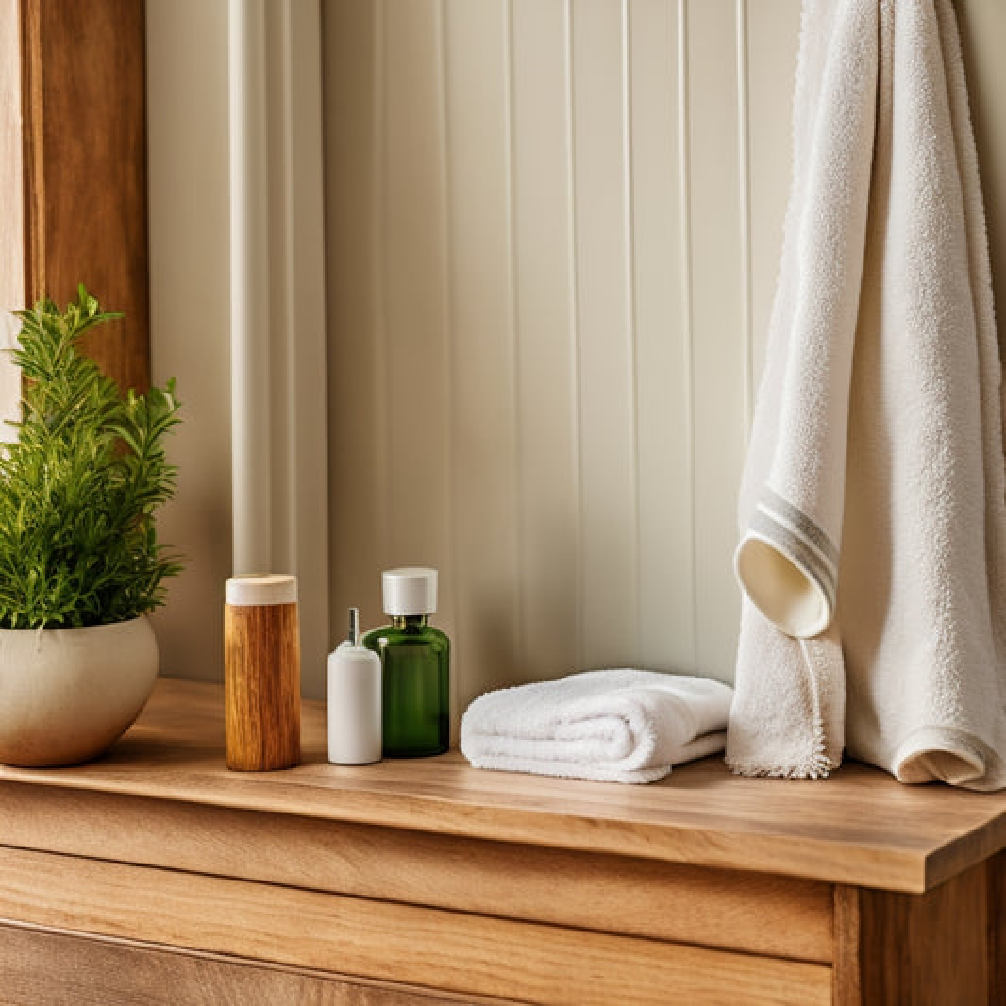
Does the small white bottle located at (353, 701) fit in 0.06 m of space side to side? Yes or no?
yes
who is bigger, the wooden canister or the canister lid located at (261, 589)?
the wooden canister
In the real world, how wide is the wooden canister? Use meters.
0.06 m
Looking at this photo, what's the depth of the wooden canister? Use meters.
1.65 m
